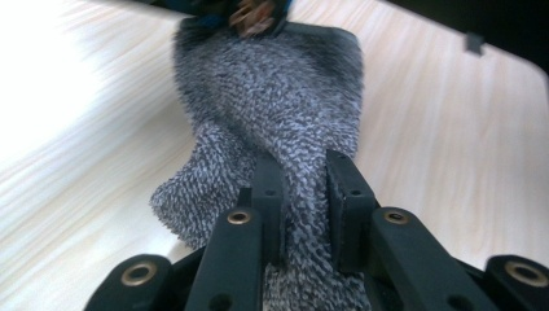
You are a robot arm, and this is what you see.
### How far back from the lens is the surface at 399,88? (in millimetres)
It's about 261mm away.

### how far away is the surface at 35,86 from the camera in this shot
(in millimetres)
184mm, roughly.

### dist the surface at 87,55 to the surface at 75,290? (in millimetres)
Roughly 169mm in a straight line.

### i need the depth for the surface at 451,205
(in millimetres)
Looks like 193mm.

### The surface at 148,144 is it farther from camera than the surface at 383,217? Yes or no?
Yes.

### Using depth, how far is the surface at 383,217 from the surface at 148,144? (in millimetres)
It comes to 150mm.

